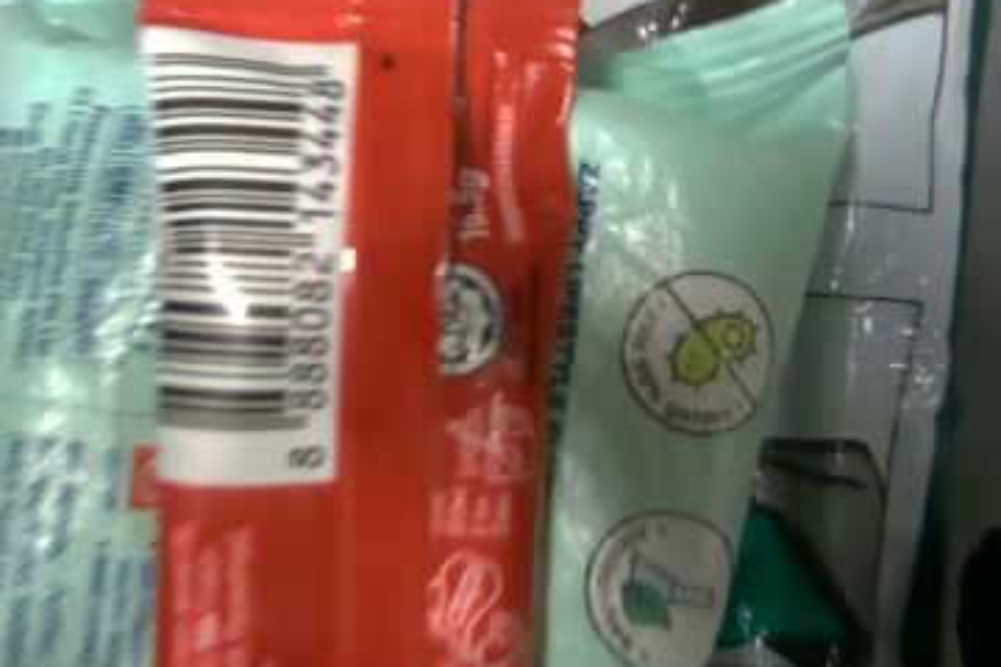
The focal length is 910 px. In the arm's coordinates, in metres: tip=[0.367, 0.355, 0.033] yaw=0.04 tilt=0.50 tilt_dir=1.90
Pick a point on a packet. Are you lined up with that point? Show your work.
Packet: at (707, 137)
Where the gripper would land: (481, 584)
Offset right in the image ≈ 0.022 m
Offset up in the image ≈ 0.044 m
Image right, in the arm's axes = (cos(yaw), sin(yaw)) = (cos(0.04), sin(0.04)) = (0.999, 0.040)
Image up, in the arm's axes = (-sin(yaw), cos(yaw)) = (-0.040, 0.999)
Move = offset right × image right + offset up × image up = 0.022 × (0.999, 0.040) + 0.044 × (-0.040, 0.999) = (0.020, 0.045) m
Target = tip + move = (0.367, 0.355) + (0.020, 0.045) = (0.387, 0.400) m
Distance to move = √(0.020² + 0.045²) = 0.049 m
Lined up (within 0.02 m)? 0.049 ≥ 0.02, so no
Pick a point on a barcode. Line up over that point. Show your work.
Barcode: at (251, 98)
Where the gripper would land: (481, 584)
Offset right in the image ≈ -0.011 m
Offset up in the image ≈ 0.045 m
Image right, in the arm's axes = (cos(yaw), sin(yaw)) = (cos(0.04), sin(0.04)) = (0.999, 0.040)
Image up, in the arm's axes = (-sin(yaw), cos(yaw)) = (-0.040, 0.999)
Move = offset right × image right + offset up × image up = -0.011 × (0.999, 0.040) + 0.045 × (-0.040, 0.999) = (-0.013, 0.045) m
Target = tip + move = (0.367, 0.355) + (-0.013, 0.045) = (0.354, 0.400) m
Distance to move = √((-0.013)² + 0.045²) = 0.047 m
Lined up before the move (within 0.02 m)? 0.047 ≥ 0.02, so no
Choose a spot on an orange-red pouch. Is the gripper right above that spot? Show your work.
Orange-red pouch: at (301, 40)
Where the gripper would land: (481, 584)
Offset right in the image ≈ -0.008 m
Offset up in the image ≈ 0.049 m
Image right, in the arm's axes = (cos(yaw), sin(yaw)) = (cos(0.04), sin(0.04)) = (0.999, 0.040)
Image up, in the arm's axes = (-sin(yaw), cos(yaw)) = (-0.040, 0.999)
Move = offset right × image right + offset up × image up = -0.008 × (0.999, 0.040) + 0.049 × (-0.040, 0.999) = (-0.010, 0.049) m
Target = tip + move = (0.367, 0.355) + (-0.010, 0.049) = (0.357, 0.404) m
Distance to move = √((-0.010)² + 0.049²) = 0.050 m
Lined up (within 0.02 m)? 0.050 ≥ 0.02, so no
